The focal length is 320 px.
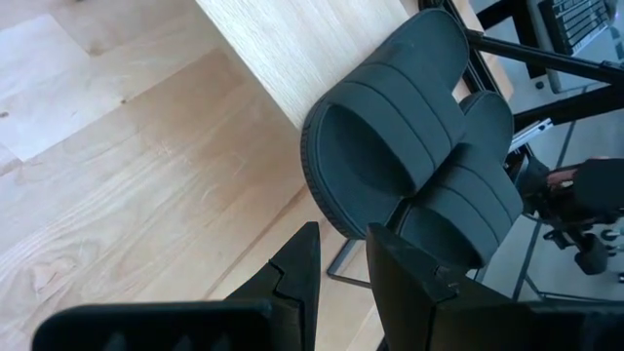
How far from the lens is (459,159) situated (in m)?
0.246

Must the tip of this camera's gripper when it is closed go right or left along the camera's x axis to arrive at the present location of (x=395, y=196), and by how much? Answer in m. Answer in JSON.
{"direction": "right", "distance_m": 0.049}

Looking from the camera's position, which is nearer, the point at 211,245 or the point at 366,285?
the point at 211,245

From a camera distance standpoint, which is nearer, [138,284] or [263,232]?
[138,284]

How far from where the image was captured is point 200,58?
0.347 m

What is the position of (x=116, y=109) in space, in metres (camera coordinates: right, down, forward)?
(-0.187, -0.065, 0.294)

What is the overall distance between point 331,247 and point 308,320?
0.343 metres

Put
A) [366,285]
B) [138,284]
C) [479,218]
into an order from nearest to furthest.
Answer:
1. [479,218]
2. [138,284]
3. [366,285]

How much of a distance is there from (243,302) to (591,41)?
3.909 feet

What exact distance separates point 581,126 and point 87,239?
4.051 m

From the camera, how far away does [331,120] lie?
213 mm

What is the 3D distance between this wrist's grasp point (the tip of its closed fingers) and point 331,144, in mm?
110

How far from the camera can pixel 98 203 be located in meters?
0.276

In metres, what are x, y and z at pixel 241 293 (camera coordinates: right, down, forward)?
(-0.014, 0.023, 0.062)

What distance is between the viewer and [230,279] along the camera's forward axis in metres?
0.330

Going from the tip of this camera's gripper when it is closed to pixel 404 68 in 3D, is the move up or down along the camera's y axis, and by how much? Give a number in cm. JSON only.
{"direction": "up", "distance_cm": 9.6}

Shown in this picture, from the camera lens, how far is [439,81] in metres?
0.235

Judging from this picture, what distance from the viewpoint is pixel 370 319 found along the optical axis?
422 millimetres

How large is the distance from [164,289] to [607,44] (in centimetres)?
132.5

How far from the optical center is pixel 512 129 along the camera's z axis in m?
0.328

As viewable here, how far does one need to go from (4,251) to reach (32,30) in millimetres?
184

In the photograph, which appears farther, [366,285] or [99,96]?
[366,285]

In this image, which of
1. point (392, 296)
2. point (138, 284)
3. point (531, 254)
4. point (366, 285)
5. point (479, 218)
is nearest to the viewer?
point (392, 296)

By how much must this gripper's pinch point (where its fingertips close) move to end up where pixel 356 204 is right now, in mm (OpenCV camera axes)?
(19, -1, 106)

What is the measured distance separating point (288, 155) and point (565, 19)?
0.840m

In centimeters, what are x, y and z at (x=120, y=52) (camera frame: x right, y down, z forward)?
(-18.8, -12.2, 30.3)

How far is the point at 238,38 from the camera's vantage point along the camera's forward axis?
212mm
